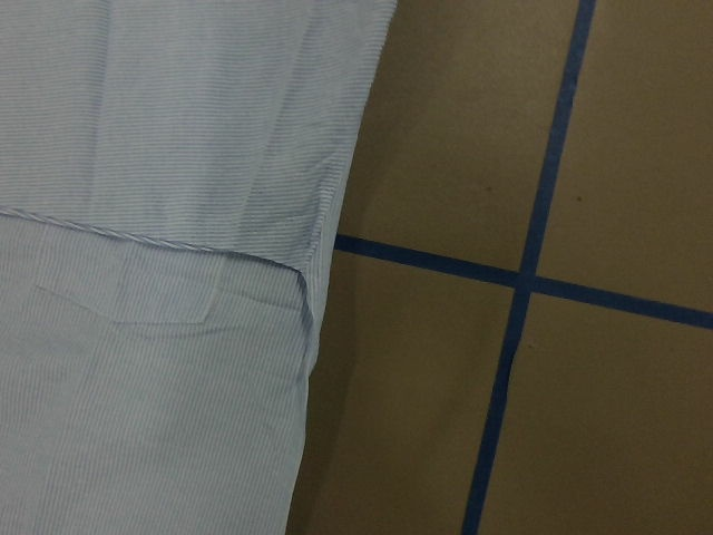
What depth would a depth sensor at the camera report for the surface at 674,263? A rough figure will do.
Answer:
It's 31 cm away.
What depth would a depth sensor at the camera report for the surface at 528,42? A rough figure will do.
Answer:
It's 32 cm away.
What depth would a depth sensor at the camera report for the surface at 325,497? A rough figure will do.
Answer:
It's 31 cm away.
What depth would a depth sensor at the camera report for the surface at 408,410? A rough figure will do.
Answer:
It's 31 cm away.
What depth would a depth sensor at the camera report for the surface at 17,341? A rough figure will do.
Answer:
It's 32 cm away.
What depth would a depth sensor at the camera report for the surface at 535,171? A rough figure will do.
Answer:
It's 32 cm away.
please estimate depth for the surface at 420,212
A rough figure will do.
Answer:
32 cm.
